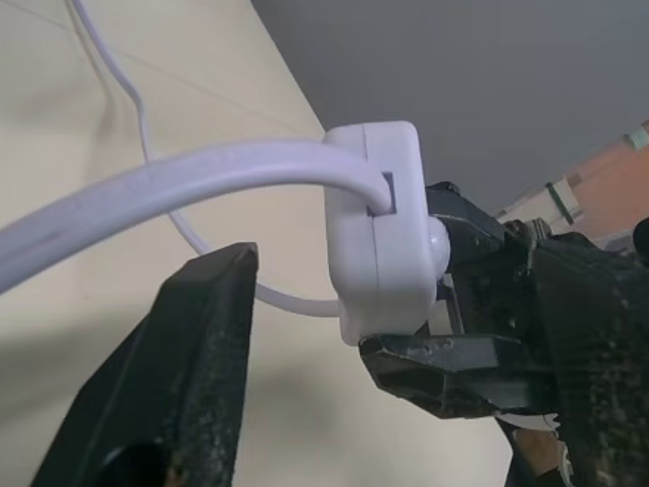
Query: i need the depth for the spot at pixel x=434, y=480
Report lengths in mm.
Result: ~407 millimetres
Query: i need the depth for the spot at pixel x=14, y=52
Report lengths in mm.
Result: ~263 millimetres
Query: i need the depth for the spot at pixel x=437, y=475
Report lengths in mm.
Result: ~417 millimetres
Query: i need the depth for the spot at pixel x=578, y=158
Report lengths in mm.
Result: ~678 millimetres
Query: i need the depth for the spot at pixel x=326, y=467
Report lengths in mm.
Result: ~303 millimetres
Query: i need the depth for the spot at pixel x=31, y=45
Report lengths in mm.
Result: ~276 millimetres
